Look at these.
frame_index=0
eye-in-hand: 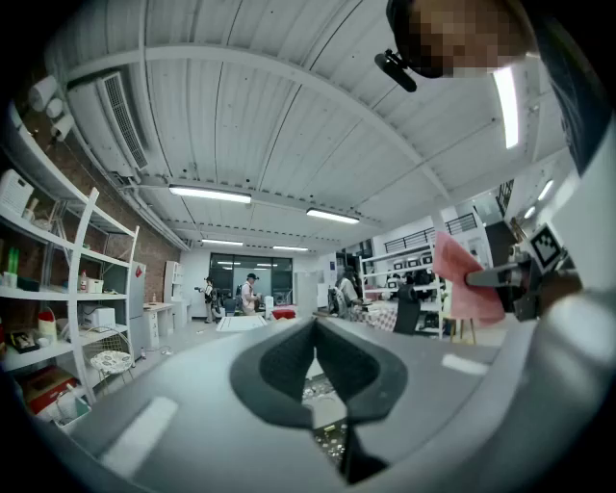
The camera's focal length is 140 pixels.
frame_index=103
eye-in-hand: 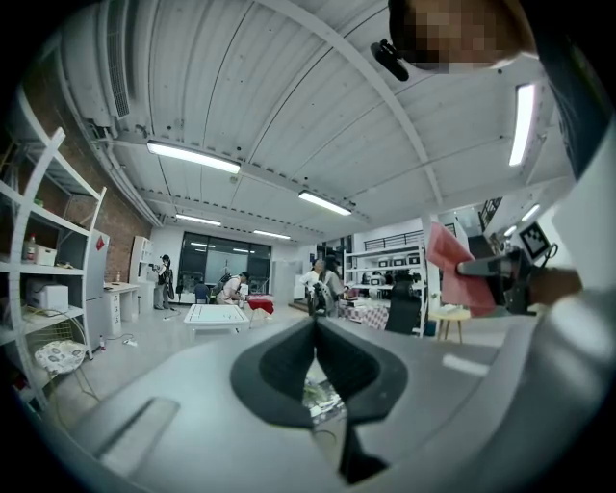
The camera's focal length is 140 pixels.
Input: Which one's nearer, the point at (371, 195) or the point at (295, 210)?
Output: The point at (371, 195) is closer to the camera.
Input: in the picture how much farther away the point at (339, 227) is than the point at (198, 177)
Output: Roughly 2.66 m farther from the camera.
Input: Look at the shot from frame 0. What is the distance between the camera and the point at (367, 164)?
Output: Roughly 1.93 m.
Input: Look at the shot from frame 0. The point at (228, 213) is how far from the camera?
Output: About 3.08 m.
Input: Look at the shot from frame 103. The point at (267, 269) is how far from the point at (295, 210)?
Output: Roughly 2.76 m.
